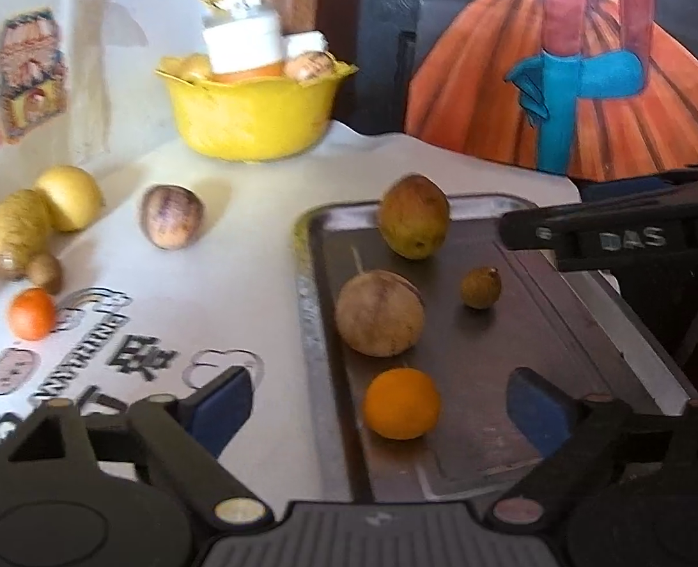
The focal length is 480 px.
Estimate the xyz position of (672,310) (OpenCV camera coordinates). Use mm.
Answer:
(735, 71, 898)

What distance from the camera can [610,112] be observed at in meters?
0.697

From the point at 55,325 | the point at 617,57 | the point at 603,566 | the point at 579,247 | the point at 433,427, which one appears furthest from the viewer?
the point at 617,57

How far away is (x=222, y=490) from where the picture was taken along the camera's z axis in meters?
0.067

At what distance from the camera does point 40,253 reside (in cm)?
27.6

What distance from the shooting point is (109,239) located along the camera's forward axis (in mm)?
340

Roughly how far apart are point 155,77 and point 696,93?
870 millimetres

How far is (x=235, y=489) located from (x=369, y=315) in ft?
0.580

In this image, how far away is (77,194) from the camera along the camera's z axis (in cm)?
32.5

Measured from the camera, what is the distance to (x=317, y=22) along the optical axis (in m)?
0.539

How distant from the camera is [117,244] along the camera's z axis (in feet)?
1.099

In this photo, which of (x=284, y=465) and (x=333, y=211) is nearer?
(x=284, y=465)

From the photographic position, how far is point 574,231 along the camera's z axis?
0.147 meters

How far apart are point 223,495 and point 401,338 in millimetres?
185

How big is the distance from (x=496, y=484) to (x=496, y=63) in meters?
0.702

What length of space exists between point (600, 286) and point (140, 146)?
471 mm

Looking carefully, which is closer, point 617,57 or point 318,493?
point 318,493

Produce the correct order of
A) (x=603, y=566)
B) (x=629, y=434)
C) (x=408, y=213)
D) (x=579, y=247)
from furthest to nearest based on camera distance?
(x=408, y=213) → (x=579, y=247) → (x=629, y=434) → (x=603, y=566)

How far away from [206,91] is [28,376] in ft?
0.958

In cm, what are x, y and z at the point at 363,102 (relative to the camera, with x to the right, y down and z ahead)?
(2.3, -31.3, 78.1)

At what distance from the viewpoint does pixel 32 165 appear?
0.326m

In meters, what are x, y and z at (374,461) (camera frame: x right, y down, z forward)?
(0.011, 0.080, 0.202)

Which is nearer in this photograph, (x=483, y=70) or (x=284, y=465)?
(x=284, y=465)
